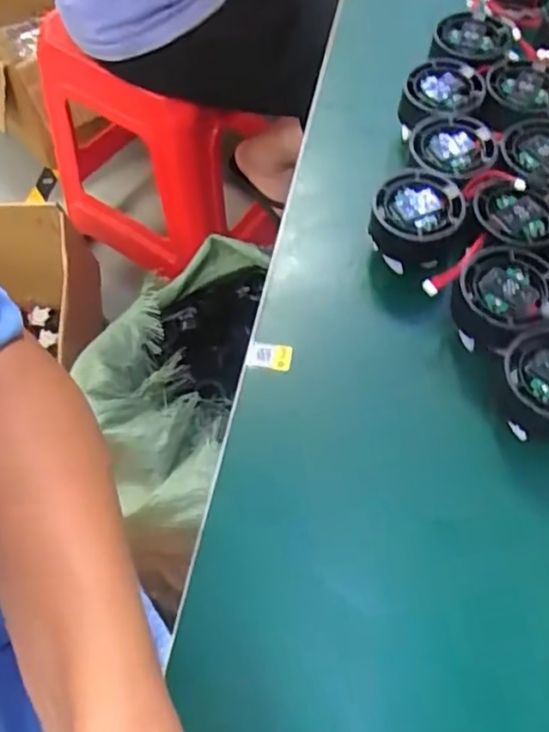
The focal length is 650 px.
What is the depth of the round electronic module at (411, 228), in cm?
39.1
